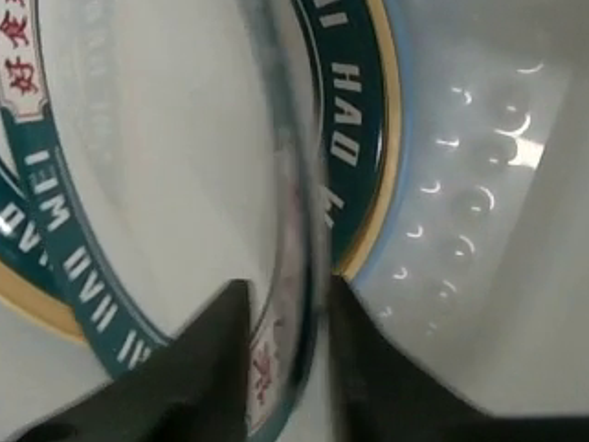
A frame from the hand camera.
Identify the one closer to the camera: point column 44, row 59 or point column 476, row 380. Format: JSON Answer: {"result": "point column 44, row 59"}
closer to camera: point column 443, row 301 or point column 386, row 375? Format: JSON Answer: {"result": "point column 386, row 375"}
Tell me the distance from the viewpoint to point column 331, row 66. (in inches) Format: JSON Answer: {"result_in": 8.0}
From this vantage point, how far off is point column 63, row 85? (in inches) Format: JSON Answer: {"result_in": 8.3}
camera to point column 439, row 193 distance pls
(in inches) Format: JSON Answer: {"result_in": 9.0}
